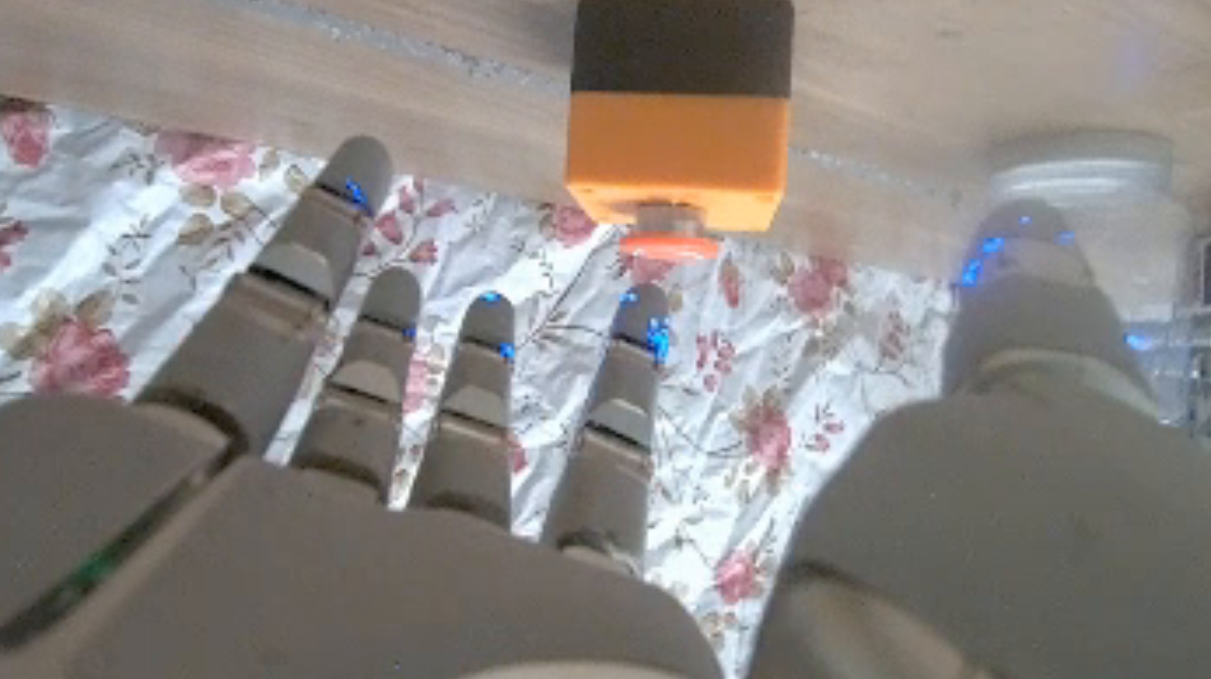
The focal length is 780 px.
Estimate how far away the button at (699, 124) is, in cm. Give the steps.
Actual size ≈ 7.5 cm
Edge pixels: (570, 119), (790, 128)
Size in the image = sqrt((790 - 570)^2 + (128 - 119)^2) = 220 px
Depth = focal length * actual size / size in the image = 780 * 7.5 / 220 = 26.6 cm
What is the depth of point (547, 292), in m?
0.669
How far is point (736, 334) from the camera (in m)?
0.753
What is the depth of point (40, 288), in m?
0.498
